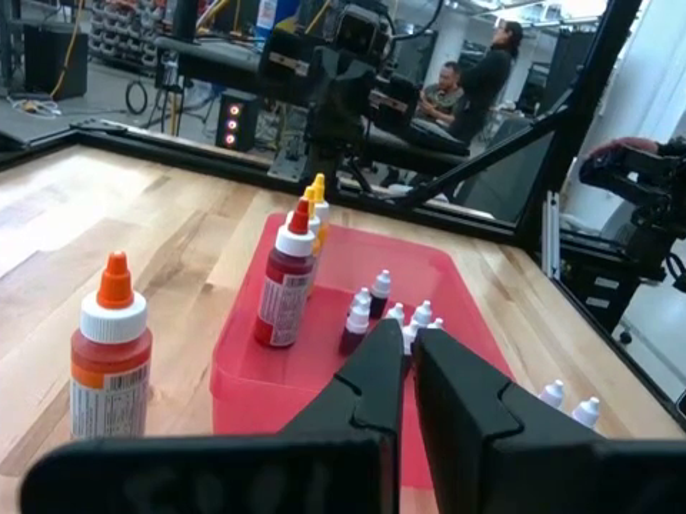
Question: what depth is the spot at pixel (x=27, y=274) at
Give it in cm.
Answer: 40

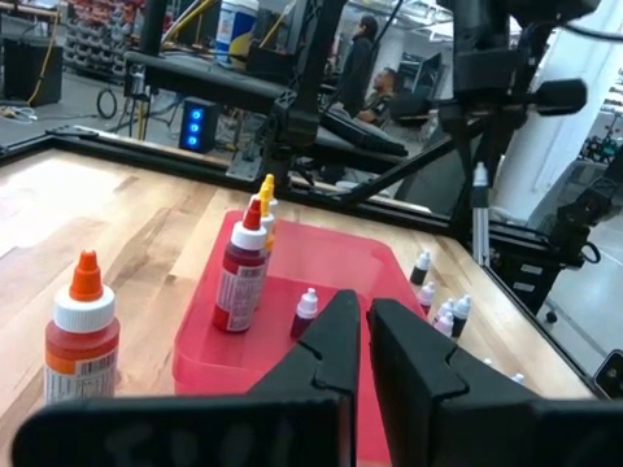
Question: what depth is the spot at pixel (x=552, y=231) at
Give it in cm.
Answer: 90

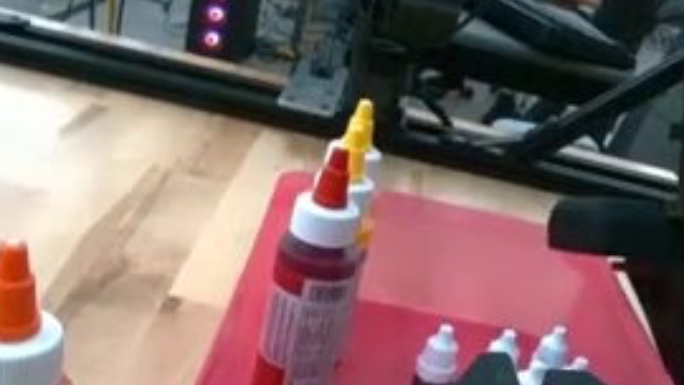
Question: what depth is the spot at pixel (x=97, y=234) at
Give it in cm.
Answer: 51

